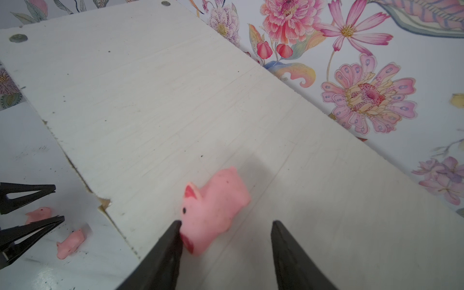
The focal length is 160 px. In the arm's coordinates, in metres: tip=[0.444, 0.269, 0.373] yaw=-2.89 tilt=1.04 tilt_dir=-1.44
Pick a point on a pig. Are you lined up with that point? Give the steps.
Pig: pixel (213, 208)
Spot straight below the gripper: (224, 229)
Gap right in the picture ≈ -0.008 m
Gap up in the picture ≈ 0.007 m
Picture right, in the arm's axes = (cos(yaw), sin(yaw)) = (cos(-2.89), sin(-2.89)) = (-0.969, -0.249)
Picture up, in the arm's axes = (-sin(yaw), cos(yaw)) = (0.249, -0.969)
Move = gap right * picture right + gap up * picture up = -0.008 * (-0.969, -0.249) + 0.007 * (0.249, -0.969) = (0.009, -0.005) m
New position = tip + move = (0.444, 0.269) + (0.009, -0.005) = (0.453, 0.264) m
Length of the move = sqrt(0.009^2 + (-0.005)^2) = 0.010 m
Lined up (within 0.02 m)? 0.010 < 0.02, so yes
